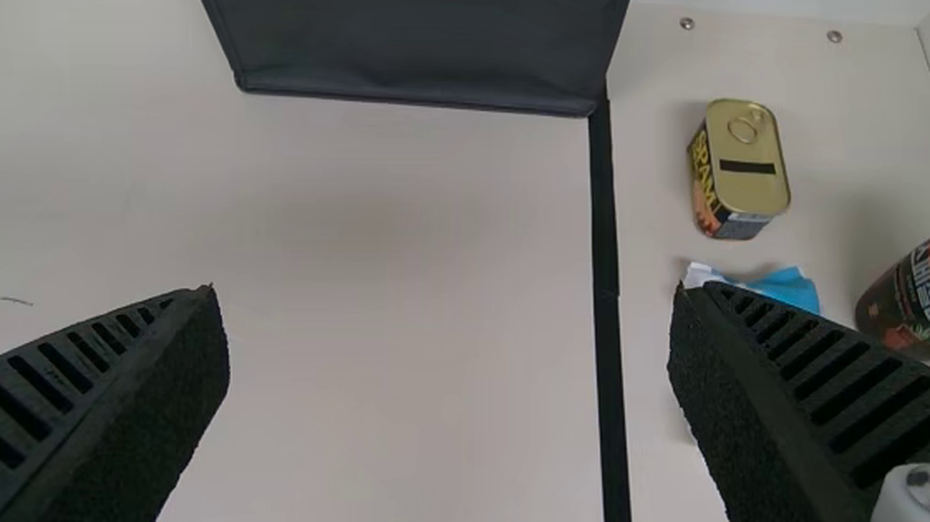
The span of the can at pixel (735, 149) from edge to edge is 6.4 centimeters.
From the can at pixel (735, 149) to the black strip at pixel (602, 188) it is 10.2 centimeters.
Measured from the camera, the can at pixel (735, 149) is 48.2 centimeters away.
